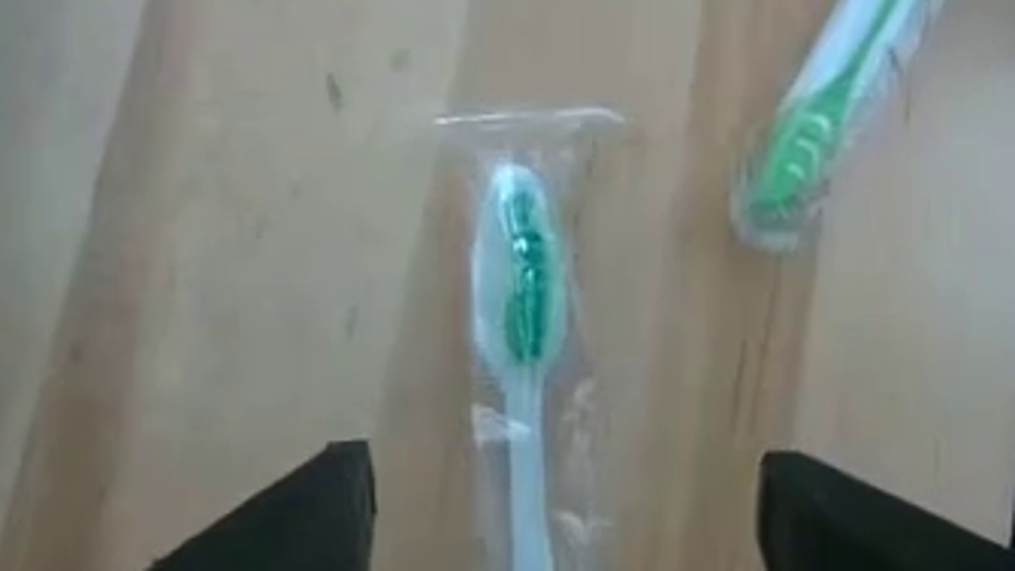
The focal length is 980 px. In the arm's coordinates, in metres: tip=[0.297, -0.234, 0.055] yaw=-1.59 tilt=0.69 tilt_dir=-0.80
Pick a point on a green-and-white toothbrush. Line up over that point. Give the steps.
Green-and-white toothbrush: at (871, 34)
Where the gripper would land: (395, 477)
Gap right in the picture ≈ 0.093 m
Gap up in the picture ≈ 0.085 m
Picture right, in the arm's axes = (cos(yaw), sin(yaw)) = (cos(-1.59), sin(-1.59)) = (-0.019, -1.000)
Picture up, in the arm's axes = (-sin(yaw), cos(yaw)) = (1.000, -0.019)
Move = gap right * picture right + gap up * picture up = 0.093 * (-0.019, -1.000) + 0.085 * (1.000, -0.019) = (0.083, -0.095) m
New position = tip + move = (0.297, -0.234) + (0.083, -0.095) = (0.380, -0.329) m
Length of the move = sqrt(0.083^2 + (-0.095)^2) = 0.126 m
Lined up already (within 0.02 m)? 0.126 >= 0.02, so no
